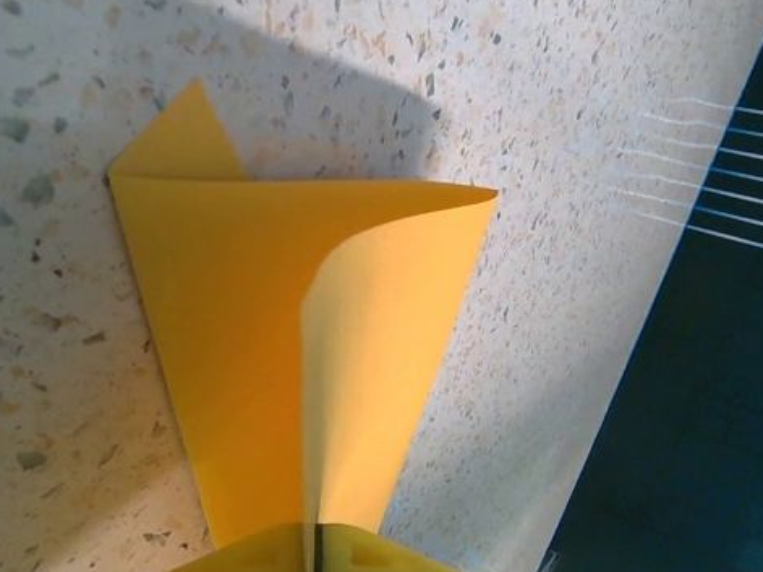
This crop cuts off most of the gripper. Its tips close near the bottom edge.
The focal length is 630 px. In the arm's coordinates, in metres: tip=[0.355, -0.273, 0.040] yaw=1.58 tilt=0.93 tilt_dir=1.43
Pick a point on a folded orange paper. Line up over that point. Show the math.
Folded orange paper: at (260, 329)
Spot straight below the gripper: (193, 477)
Offset right in the image ≈ 0.011 m
Offset up in the image ≈ 0.028 m
Image right, in the arm's axes = (cos(yaw), sin(yaw)) = (cos(1.58), sin(1.58)) = (-0.009, 1.000)
Image up, in the arm's axes = (-sin(yaw), cos(yaw)) = (-1.000, -0.009)
Move = offset right × image right + offset up × image up = 0.011 × (-0.009, 1.000) + 0.028 × (-1.000, -0.009) = (-0.028, 0.011) m
Goal = tip + move = (0.355, -0.273) + (-0.028, 0.011) = (0.327, -0.262) m
Length of the move = √((-0.028)² + 0.011²) = 0.030 m
Lined up to begin with (within 0.02 m)? 0.030 ≥ 0.02, so no
